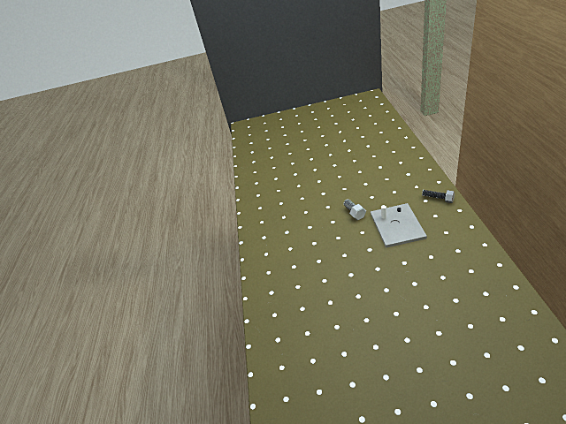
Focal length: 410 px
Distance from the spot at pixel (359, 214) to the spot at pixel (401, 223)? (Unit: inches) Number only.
3.9
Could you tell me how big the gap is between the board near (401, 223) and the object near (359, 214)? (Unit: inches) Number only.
0.5
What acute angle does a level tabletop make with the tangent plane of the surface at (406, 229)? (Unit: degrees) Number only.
0
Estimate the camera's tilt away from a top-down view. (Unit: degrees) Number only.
50
